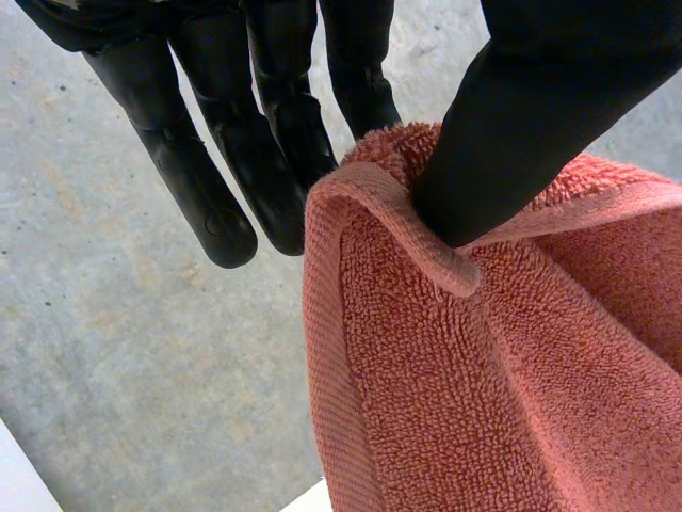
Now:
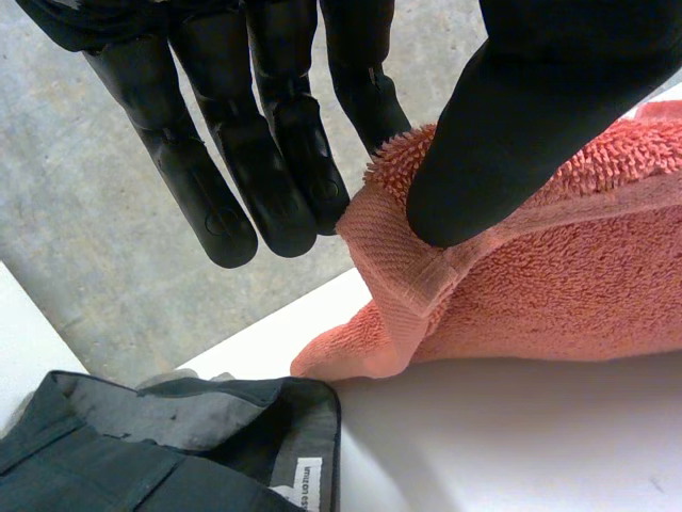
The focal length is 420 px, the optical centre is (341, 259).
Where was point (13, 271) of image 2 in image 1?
[51, 487]
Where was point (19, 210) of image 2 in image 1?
[63, 427]
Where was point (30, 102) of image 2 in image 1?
[80, 331]
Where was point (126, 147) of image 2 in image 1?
[160, 359]
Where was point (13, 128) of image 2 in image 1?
[64, 354]
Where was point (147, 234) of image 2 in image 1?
[177, 435]
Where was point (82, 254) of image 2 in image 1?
[116, 462]
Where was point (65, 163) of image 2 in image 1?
[106, 379]
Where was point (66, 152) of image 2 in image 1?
[108, 369]
